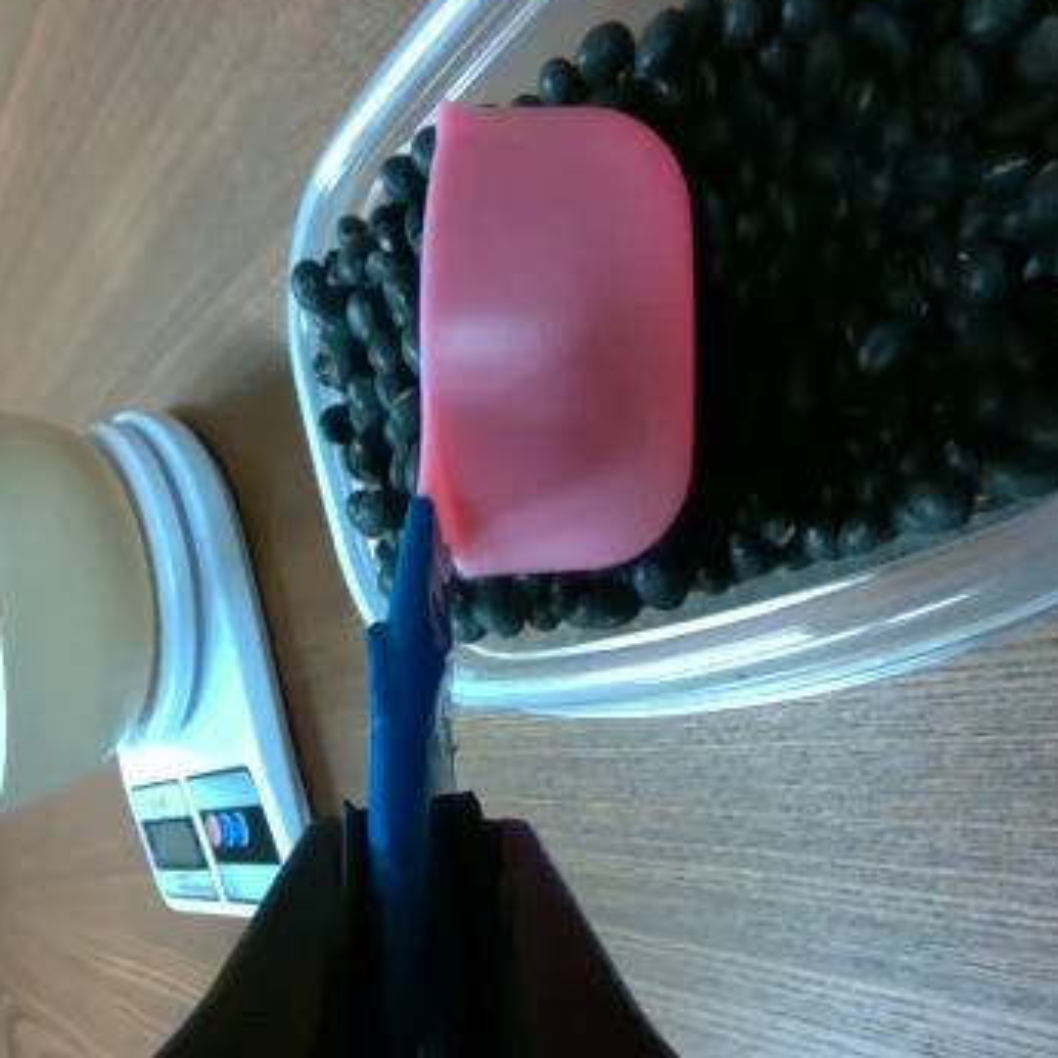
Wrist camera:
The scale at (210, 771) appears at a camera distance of 40.1 cm.
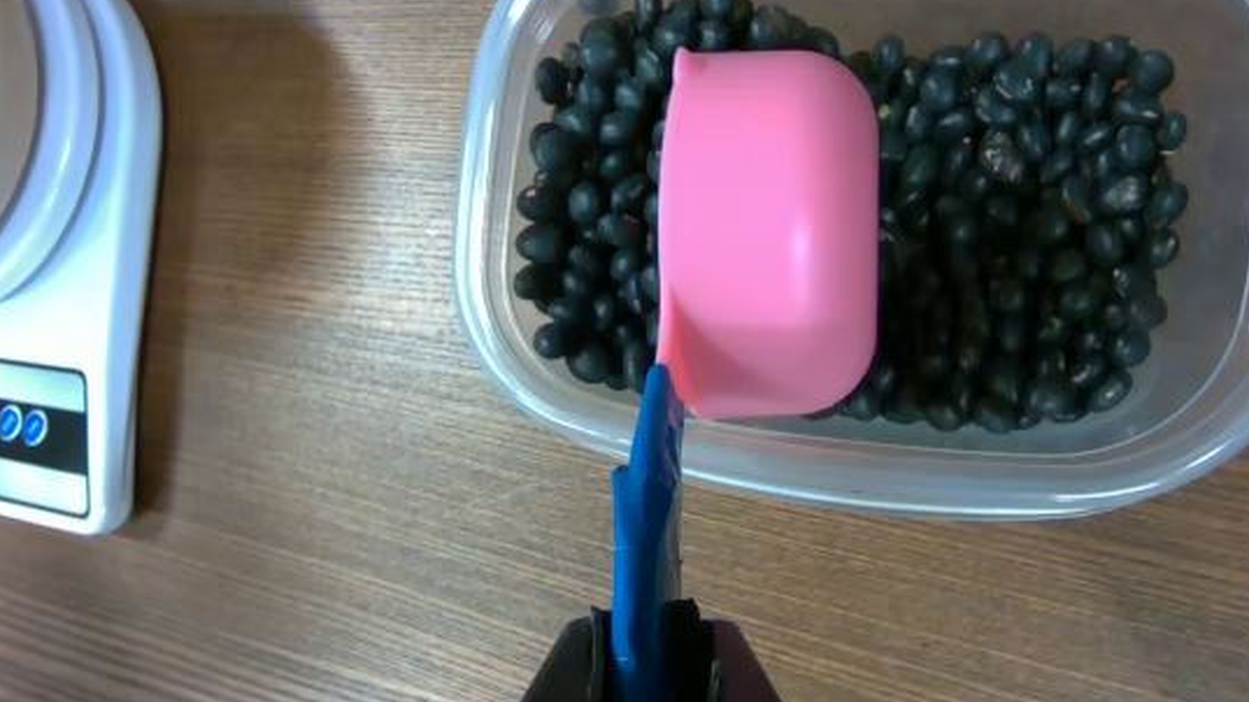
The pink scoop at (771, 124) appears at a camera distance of 12.3 cm.
